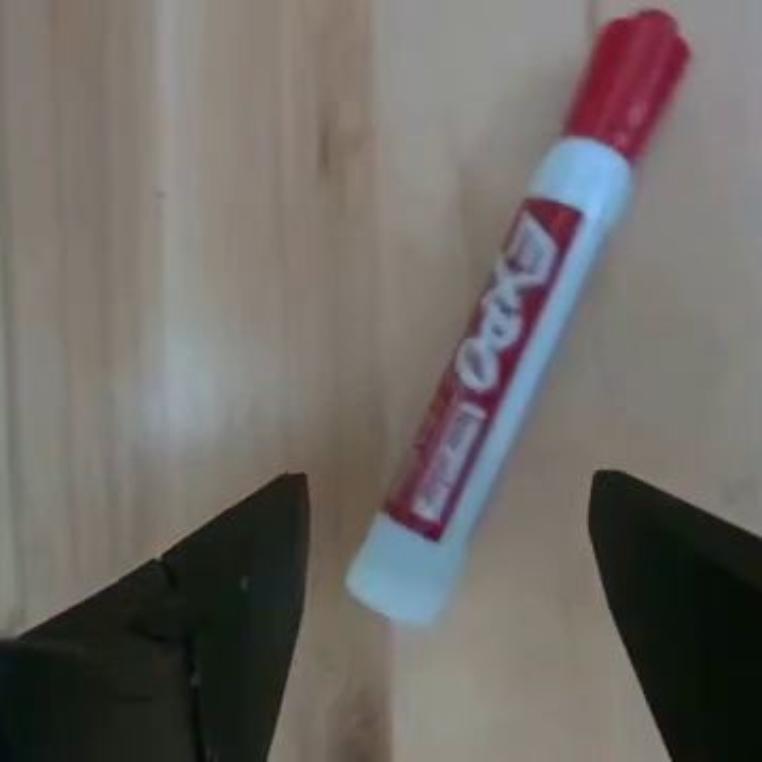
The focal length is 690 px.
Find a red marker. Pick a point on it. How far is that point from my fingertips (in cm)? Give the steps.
Where the fingertips would meet: pixel (457, 507), depth ≈ 11.0 cm
Red marker: pixel (411, 559), depth ≈ 12.9 cm
Forward = object depth - fingertip depth = 12.9 - 11.0 = 1.9 cm
Right of the fingertips ≈ -0.7 cm
Down from the fingertips ≈ 1.3 cm
Total distance = √(forward² + right² + down²) = √(1.9² + (-0.7)² + 1.3²) = 2.4 cm
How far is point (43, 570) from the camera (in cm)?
14.5
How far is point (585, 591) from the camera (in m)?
0.144
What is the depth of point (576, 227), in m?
0.126
